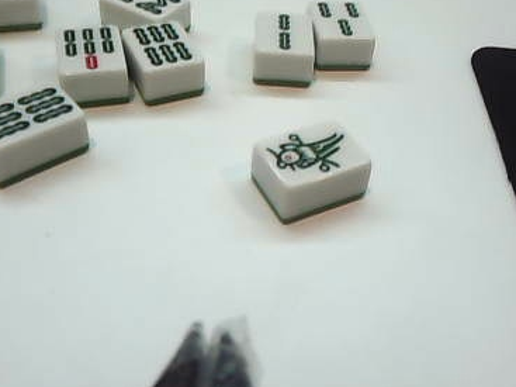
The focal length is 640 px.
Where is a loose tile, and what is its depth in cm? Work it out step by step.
Pixel: (96, 69)
Edges: (57, 68), (125, 64)
Span in pixels = √((125 - 57)² + (68 - 64)²) = 68 px
Physical span ≈ 3.2 cm
Distance = focal length · physical span / span in pixels = 640 · 3.2 / 68 = 30.1 cm
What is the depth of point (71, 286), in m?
0.238
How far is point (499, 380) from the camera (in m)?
0.221
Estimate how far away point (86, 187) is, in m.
0.278
